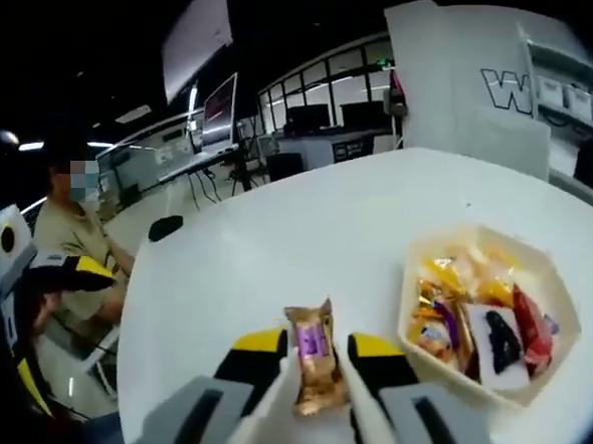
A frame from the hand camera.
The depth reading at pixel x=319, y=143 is 7 feet.
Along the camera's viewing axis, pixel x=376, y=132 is 7 feet out.
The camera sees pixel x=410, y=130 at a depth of 7 feet.
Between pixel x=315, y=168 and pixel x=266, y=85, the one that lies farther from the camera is pixel x=266, y=85.
